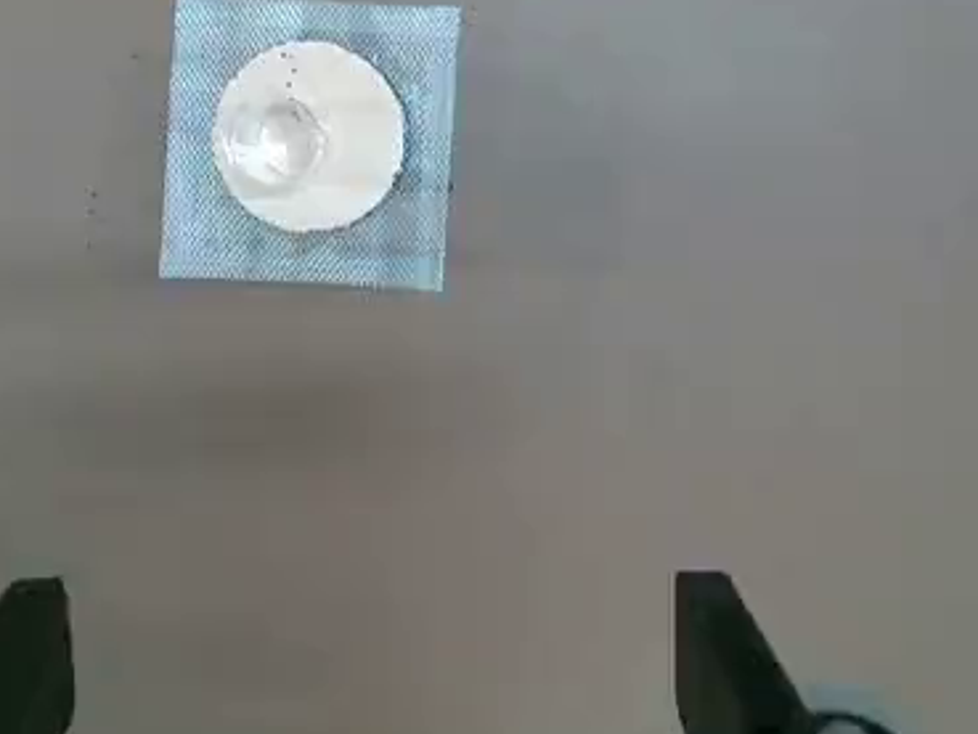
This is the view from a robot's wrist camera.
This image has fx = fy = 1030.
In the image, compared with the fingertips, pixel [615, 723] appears lower.
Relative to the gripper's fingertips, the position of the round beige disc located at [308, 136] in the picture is higher.
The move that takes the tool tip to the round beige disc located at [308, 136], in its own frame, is 48mm left, 57mm up and 296mm forward.
